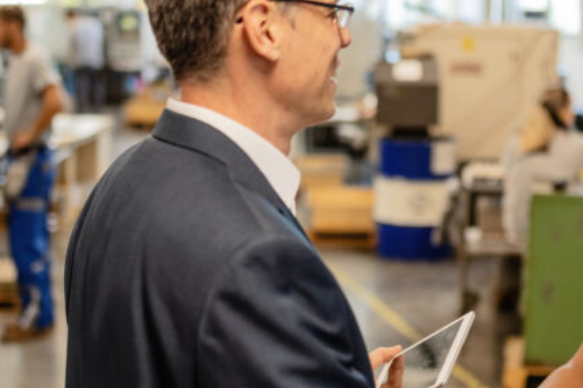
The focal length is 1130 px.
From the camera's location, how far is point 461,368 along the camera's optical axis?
6.08 meters

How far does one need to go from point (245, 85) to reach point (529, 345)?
4.40 meters

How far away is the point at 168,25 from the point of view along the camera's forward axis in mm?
1337

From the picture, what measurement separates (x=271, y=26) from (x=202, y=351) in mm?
395

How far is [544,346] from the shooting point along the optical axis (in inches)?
216

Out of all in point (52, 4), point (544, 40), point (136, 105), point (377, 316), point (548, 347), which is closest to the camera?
point (548, 347)

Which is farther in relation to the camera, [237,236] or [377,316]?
[377,316]

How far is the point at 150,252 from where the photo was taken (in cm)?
125

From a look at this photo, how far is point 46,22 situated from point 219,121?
22384 mm

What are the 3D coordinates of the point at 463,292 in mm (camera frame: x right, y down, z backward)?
(1083, 616, -7032)

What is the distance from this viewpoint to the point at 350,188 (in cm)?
961

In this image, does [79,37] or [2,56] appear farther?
[79,37]

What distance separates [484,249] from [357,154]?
5767 mm

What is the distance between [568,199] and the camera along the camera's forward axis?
5.31 meters

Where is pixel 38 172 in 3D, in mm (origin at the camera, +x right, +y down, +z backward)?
(-1394, -118, -6273)

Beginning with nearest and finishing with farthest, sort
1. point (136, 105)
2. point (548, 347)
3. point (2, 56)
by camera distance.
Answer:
point (548, 347), point (2, 56), point (136, 105)

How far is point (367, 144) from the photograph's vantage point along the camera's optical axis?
11.6 metres

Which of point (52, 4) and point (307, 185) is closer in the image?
point (307, 185)

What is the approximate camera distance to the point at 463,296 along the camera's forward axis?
23.2ft

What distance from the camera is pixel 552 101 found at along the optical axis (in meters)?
6.47

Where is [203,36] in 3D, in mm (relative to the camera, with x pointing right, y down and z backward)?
(-102, -183, -1320)

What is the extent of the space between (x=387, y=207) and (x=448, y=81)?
110 cm

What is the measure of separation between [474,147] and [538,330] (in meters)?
3.56
